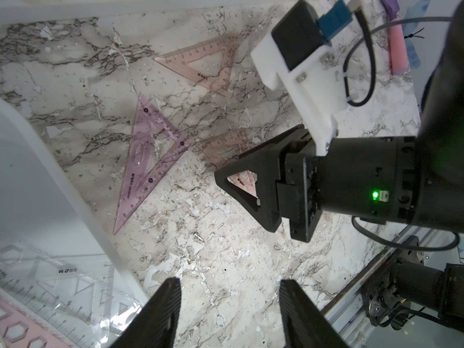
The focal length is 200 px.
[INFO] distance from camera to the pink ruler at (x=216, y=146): 236mm
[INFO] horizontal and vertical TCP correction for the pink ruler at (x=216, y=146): 15mm left and 12mm up
